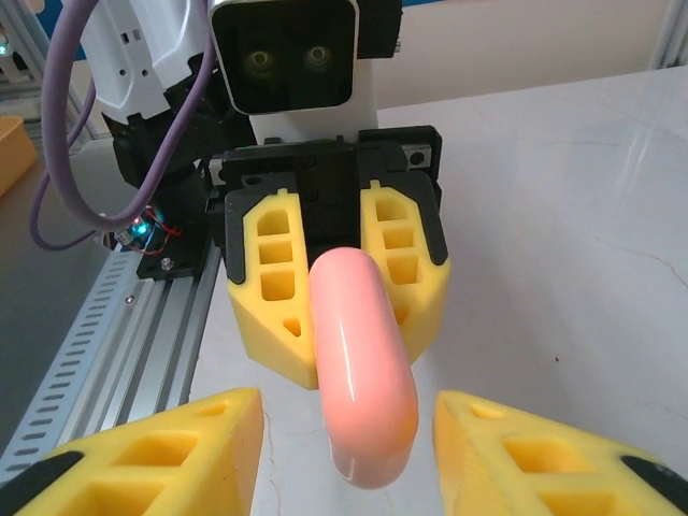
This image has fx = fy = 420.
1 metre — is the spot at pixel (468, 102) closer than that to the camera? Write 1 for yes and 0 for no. 1
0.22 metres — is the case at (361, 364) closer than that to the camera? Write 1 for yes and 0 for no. 1
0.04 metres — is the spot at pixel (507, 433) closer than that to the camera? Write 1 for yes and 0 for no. 0
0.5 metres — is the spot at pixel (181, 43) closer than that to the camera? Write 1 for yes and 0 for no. 1
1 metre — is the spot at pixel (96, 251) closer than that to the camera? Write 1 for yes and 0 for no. 1
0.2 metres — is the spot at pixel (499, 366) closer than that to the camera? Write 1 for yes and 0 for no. 0
